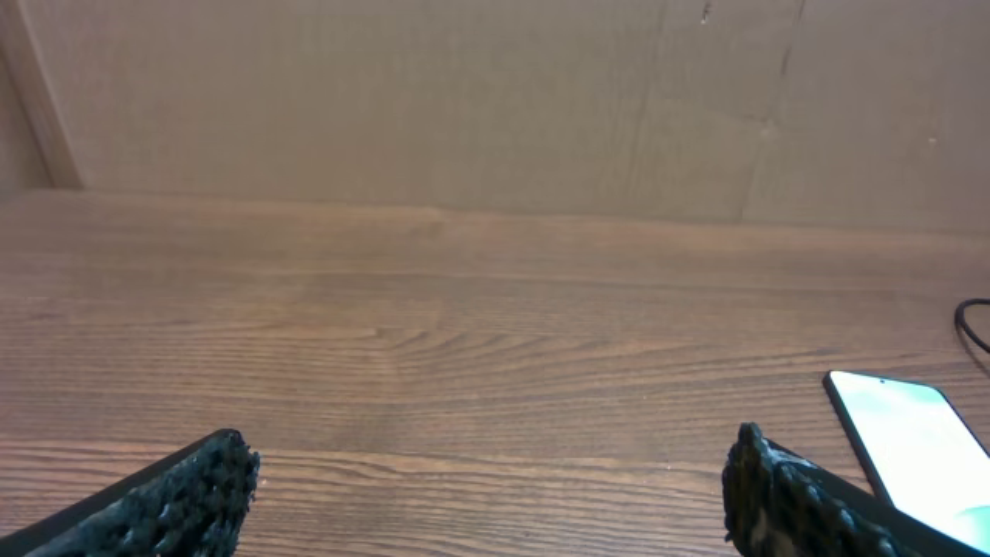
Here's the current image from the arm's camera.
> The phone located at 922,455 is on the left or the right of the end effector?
right
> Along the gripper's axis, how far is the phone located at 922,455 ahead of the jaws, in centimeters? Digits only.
15.7
